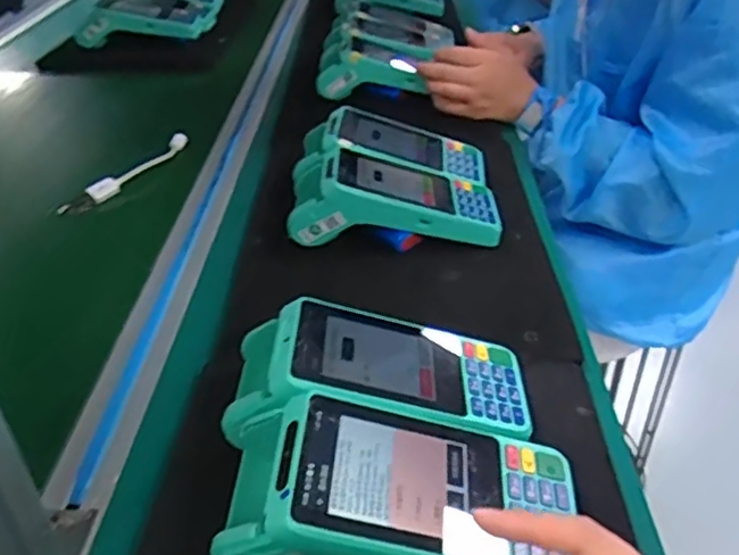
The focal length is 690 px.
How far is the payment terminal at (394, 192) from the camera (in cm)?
57.9
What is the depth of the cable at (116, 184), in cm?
70.5
